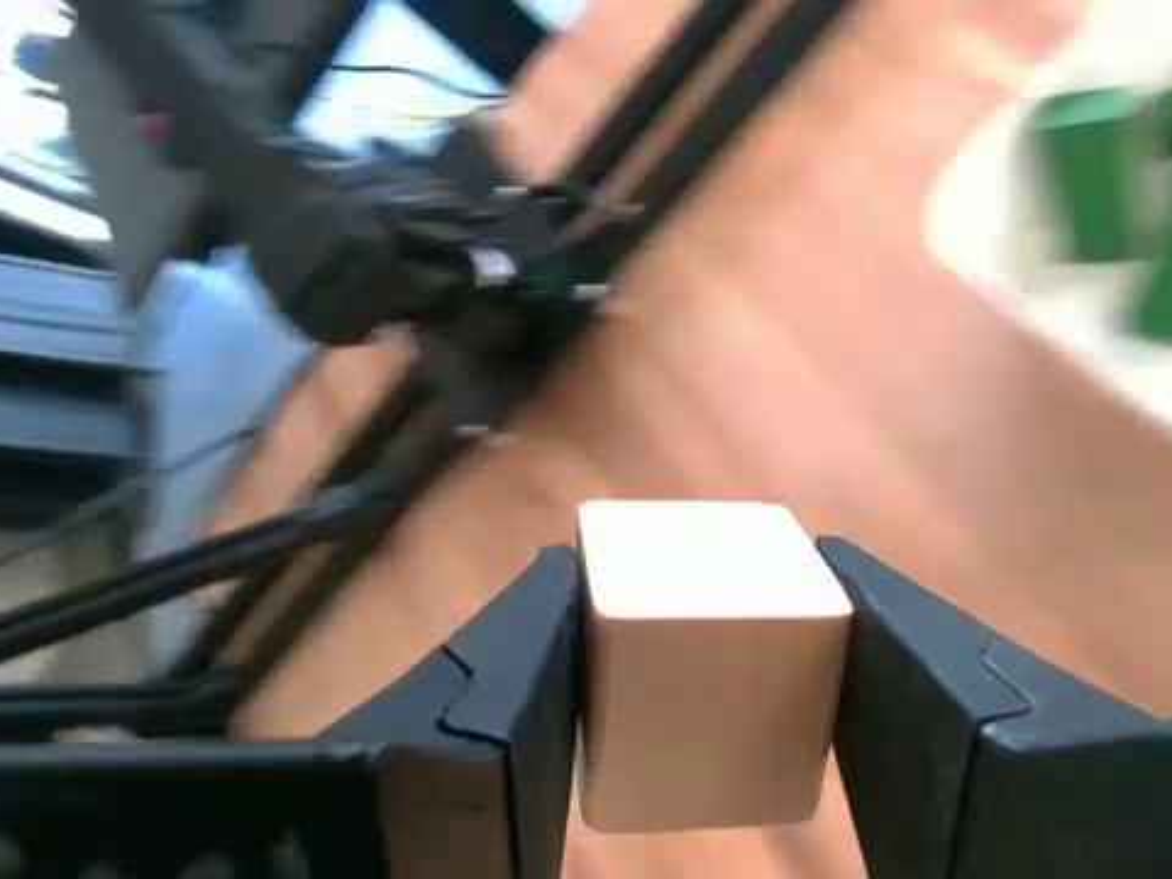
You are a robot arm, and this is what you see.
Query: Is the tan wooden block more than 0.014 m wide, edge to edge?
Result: Yes
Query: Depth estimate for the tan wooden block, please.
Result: 0.082 m
